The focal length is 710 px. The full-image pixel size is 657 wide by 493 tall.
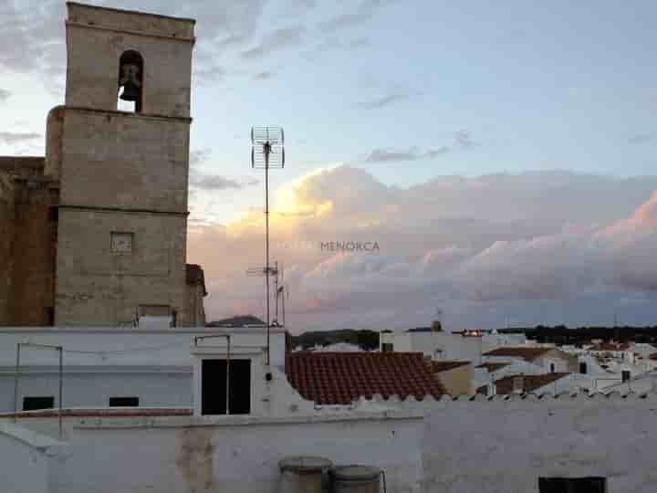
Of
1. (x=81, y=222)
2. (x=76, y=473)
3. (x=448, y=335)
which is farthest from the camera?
(x=448, y=335)

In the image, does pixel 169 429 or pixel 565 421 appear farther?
pixel 565 421

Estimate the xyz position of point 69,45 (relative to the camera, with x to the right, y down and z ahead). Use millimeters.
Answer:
(-6759, -5257, 18547)

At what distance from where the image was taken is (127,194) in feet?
61.2

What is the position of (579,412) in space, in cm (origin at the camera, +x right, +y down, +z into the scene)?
(520, 343, 1470)

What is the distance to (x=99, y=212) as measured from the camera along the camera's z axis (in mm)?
18500

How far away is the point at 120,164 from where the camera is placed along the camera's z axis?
18.7 m

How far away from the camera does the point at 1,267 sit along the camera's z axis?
1828cm

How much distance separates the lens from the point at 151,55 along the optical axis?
19.3 meters

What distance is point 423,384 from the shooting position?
15.6 m

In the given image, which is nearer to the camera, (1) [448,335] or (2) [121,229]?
(2) [121,229]

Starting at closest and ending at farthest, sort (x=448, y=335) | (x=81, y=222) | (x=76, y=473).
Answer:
(x=76, y=473)
(x=81, y=222)
(x=448, y=335)

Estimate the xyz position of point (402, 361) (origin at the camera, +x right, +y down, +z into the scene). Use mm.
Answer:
(1743, 2685, 16641)

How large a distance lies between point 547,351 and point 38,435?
4466cm

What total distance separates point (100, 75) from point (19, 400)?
349 inches

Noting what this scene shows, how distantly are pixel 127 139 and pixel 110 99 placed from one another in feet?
3.69

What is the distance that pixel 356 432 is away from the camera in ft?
33.2

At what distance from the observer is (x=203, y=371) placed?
1228 centimetres

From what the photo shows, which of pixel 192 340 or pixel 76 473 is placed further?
pixel 192 340

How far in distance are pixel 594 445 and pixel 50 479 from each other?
1097 cm

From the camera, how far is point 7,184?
18766 mm

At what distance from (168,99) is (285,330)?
7.92 m

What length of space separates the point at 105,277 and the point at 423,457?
9319 millimetres
